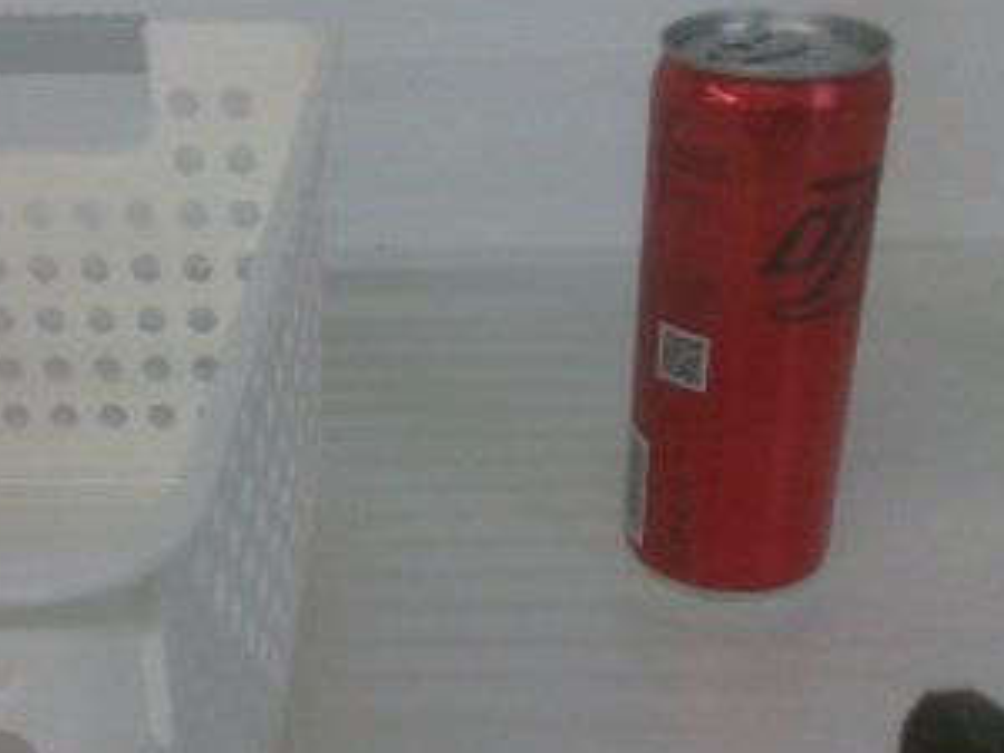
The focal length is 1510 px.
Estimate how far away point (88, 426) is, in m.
0.466
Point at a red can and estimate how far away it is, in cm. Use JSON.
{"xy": [771, 78], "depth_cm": 33.0}
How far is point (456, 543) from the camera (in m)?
0.463
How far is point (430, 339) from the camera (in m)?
0.588
